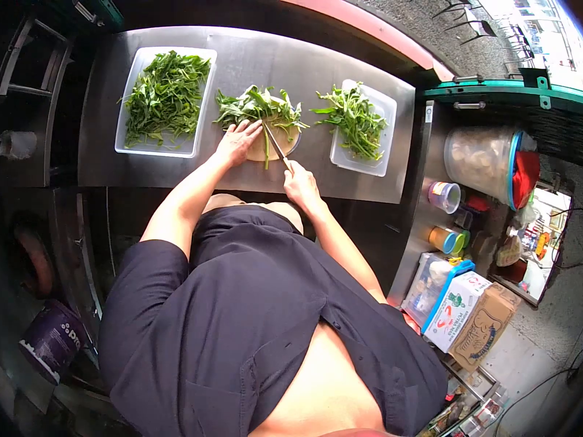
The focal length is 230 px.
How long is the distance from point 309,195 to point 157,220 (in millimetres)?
338

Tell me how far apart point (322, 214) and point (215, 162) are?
285 mm

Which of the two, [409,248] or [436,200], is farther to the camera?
[409,248]

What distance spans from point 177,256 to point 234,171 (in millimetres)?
508

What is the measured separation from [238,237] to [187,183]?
0.157 m

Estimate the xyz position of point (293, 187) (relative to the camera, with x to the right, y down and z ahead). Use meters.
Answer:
(0.004, -0.077, 0.545)

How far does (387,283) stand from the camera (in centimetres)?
118.8

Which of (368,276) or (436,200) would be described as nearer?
(368,276)

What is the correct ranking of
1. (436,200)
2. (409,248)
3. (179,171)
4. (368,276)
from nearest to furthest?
(368,276)
(179,171)
(436,200)
(409,248)

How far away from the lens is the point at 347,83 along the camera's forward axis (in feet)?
2.319

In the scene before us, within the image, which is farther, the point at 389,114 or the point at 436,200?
the point at 436,200

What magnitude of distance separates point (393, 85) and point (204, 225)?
926 millimetres

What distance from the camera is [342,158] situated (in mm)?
812

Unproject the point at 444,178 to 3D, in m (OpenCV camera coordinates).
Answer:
(0.801, -0.209, 0.959)

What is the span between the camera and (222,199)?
0.665m

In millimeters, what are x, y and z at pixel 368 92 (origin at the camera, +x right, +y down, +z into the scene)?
(312, -506, 761)

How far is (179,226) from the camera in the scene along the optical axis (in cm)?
34.4

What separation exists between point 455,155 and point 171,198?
1.168 meters

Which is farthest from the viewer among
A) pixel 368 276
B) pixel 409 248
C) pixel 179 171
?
pixel 409 248

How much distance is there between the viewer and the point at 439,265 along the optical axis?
0.985m

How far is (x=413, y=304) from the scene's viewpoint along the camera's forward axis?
1119mm

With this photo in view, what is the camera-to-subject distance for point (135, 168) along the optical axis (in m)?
0.610

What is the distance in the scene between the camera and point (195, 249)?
44.6 cm
